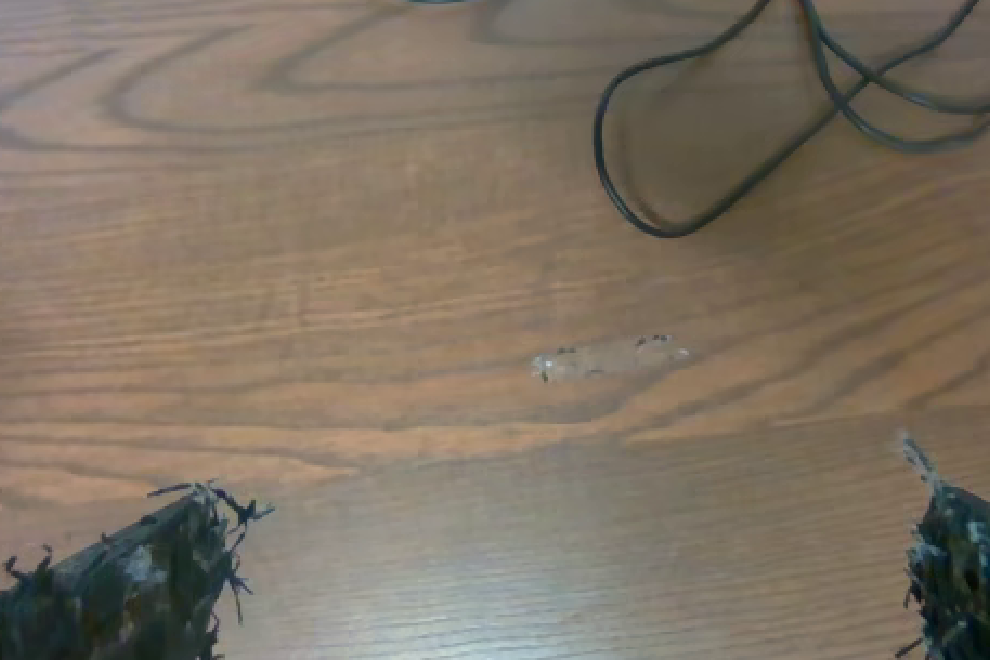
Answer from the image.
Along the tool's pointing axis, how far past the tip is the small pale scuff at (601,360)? About 25.7cm
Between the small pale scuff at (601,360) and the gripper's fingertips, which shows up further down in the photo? The gripper's fingertips
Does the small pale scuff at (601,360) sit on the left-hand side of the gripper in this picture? No
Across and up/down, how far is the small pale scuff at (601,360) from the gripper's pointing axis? Right 2.5cm and down 11.0cm
